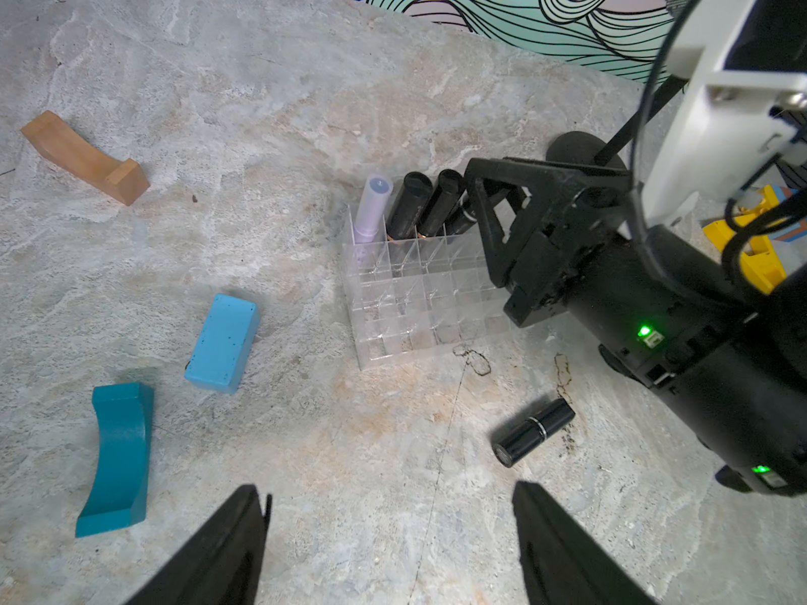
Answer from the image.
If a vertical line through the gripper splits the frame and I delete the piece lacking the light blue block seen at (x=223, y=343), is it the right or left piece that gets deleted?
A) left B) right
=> B)
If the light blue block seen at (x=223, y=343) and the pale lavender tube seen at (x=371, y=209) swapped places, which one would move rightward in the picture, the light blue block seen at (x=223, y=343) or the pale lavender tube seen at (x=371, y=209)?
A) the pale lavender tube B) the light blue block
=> B)
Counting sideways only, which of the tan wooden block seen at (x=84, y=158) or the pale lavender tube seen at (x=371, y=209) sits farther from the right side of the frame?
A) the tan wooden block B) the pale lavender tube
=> A)
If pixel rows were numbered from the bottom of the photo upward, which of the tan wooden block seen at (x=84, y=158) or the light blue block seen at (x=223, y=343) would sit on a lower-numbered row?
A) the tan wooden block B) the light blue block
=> B)
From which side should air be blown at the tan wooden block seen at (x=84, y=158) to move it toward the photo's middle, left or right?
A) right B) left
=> B)
